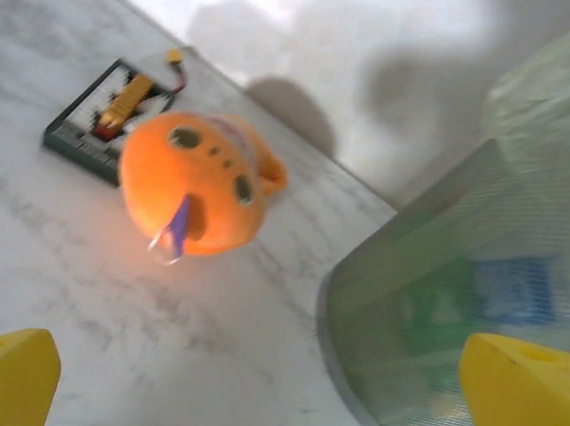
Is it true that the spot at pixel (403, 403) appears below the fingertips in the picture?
yes
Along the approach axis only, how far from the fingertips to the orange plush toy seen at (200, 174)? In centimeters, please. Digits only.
18.5
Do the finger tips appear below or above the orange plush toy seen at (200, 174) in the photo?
below
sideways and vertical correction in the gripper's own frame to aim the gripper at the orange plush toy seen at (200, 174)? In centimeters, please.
left: 4.1, then down: 2.9
